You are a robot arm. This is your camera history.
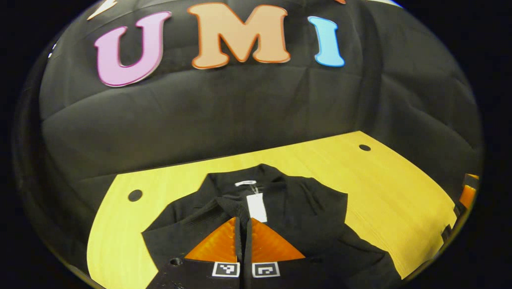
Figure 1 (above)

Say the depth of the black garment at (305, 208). The black garment at (305, 208) sits about 28.1 centimeters away.
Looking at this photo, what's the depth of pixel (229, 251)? Maybe 7.8 centimeters.
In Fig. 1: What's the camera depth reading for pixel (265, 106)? Maybe 52.4 centimeters.
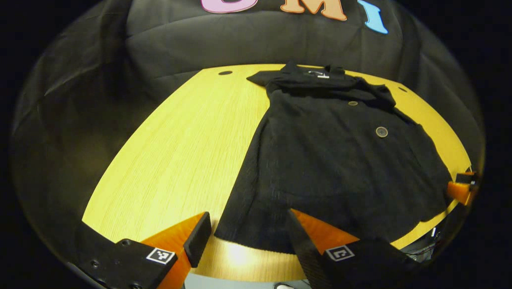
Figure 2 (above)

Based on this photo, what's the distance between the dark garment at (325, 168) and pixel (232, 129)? It comes to 15.2 centimeters.
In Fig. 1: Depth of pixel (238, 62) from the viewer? The camera is 42.5 centimeters from pixel (238, 62).
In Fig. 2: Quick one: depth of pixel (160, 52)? Its depth is about 54.6 centimeters.
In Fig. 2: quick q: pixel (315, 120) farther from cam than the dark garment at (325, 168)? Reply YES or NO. YES.
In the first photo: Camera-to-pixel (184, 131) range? It's roughly 47.5 centimeters from the lens.
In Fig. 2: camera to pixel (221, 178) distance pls Looks like 17.2 centimeters.
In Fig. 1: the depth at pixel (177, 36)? 32.2 centimeters, roughly.
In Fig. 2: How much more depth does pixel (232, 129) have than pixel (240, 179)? Estimated 8.0 centimeters.
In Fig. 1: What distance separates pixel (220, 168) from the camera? Pixel (220, 168) sits about 46.7 centimeters away.
